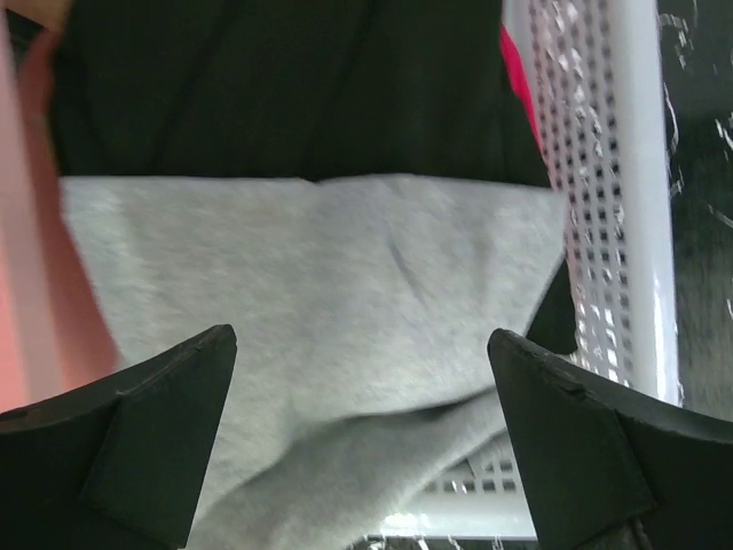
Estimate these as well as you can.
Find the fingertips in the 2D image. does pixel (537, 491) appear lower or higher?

Pixel (537, 491) is lower in the 2D image.

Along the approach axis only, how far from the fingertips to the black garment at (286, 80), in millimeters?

114mm in the pointing direction.

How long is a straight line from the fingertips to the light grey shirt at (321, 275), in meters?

0.069m from the fingertips.

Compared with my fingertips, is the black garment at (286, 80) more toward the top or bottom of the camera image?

The black garment at (286, 80) is closer to the top edge than the fingertips.

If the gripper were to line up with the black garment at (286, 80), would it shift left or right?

Left, judging by the image.

